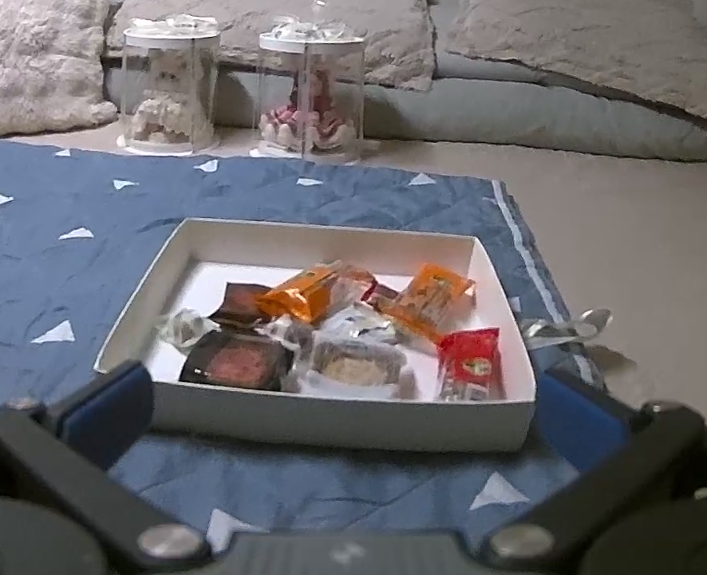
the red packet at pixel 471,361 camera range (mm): 475
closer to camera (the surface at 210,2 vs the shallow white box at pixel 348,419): shallow white box at pixel 348,419
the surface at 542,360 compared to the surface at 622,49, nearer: surface at 542,360
